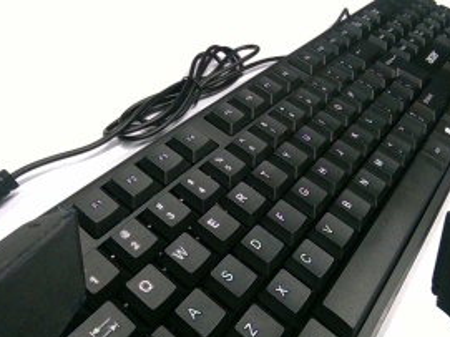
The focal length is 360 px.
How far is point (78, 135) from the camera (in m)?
0.20
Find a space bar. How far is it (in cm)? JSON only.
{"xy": [344, 309], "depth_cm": 13.4}
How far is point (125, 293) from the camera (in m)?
0.13
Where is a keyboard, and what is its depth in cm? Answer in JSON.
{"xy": [256, 224], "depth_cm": 15.6}
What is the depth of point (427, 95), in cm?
23.5
